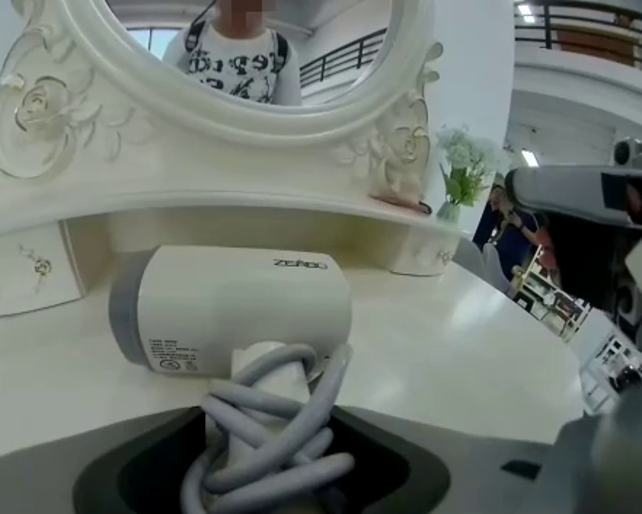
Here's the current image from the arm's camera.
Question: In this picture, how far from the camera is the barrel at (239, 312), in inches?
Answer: 3.4 inches

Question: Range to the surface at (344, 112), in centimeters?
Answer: 29.9 centimeters

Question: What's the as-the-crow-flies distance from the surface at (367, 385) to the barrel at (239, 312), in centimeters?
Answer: 10.8 centimeters

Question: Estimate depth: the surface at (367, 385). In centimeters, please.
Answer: 13.9 centimeters

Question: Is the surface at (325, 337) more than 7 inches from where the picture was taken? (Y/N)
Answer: N

